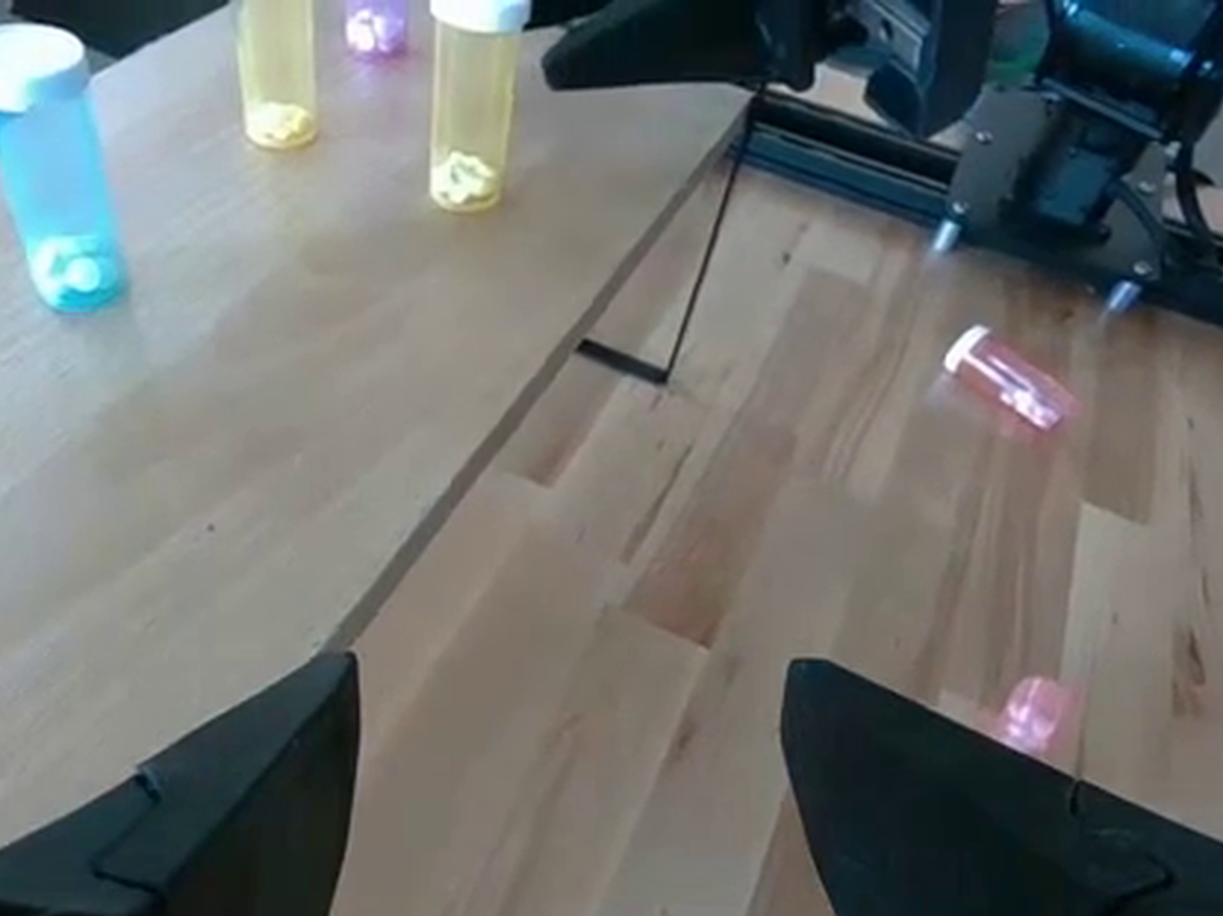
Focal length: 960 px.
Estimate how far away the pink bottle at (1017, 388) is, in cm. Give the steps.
True size ≈ 6.2 cm
Endpoints: (958, 342), (1059, 420)
Size in the image = √((1059 - 958)² + (420 - 342)²) = 128 px
Depth = focal length · true size / size in the image = 960 · 6.2 / 128 = 46.5 cm
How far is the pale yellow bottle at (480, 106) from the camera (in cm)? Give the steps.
True size ≈ 2.2 cm
Endpoints: (434, 106), (514, 106)
Size in the image = 514 - 434 = 80 px
Depth = focal length · true size / size in the image = 960 · 2.2 / 80 = 26.4 cm
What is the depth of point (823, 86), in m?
0.693
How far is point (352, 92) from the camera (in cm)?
33.0
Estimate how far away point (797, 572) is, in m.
0.403
